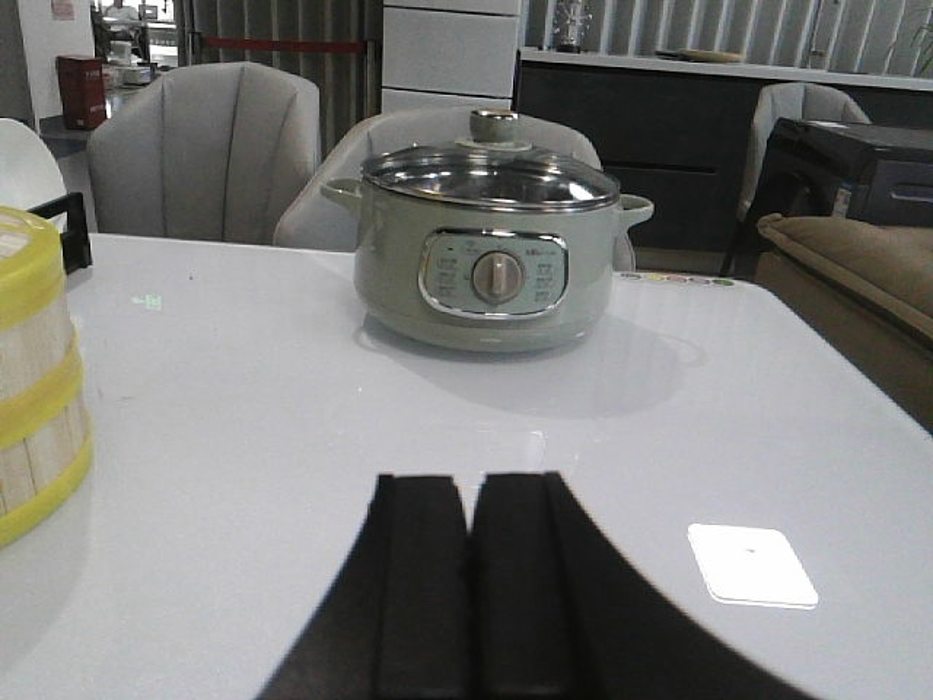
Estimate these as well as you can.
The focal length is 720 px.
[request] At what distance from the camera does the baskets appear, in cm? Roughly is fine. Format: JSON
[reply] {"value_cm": 38}
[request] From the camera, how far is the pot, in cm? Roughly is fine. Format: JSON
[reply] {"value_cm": 56}
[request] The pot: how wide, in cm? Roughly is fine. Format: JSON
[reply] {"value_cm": 24}
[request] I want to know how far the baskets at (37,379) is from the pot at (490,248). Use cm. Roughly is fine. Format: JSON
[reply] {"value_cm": 32}
